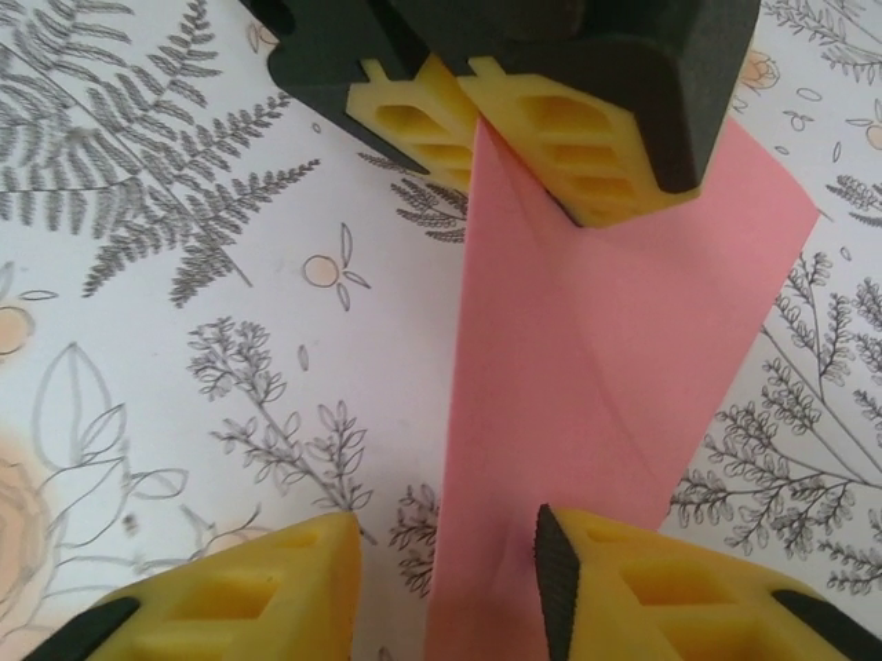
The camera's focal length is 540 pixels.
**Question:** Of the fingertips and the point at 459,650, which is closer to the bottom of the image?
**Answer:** The point at 459,650 is nearer the bottom of the image than the fingertips.

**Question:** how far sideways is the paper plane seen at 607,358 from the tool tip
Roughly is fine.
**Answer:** Looks like 4 centimetres to the right.

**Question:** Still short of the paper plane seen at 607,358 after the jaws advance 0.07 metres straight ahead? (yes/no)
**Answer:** No.

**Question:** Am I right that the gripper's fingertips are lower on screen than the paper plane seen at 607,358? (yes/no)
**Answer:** Yes.

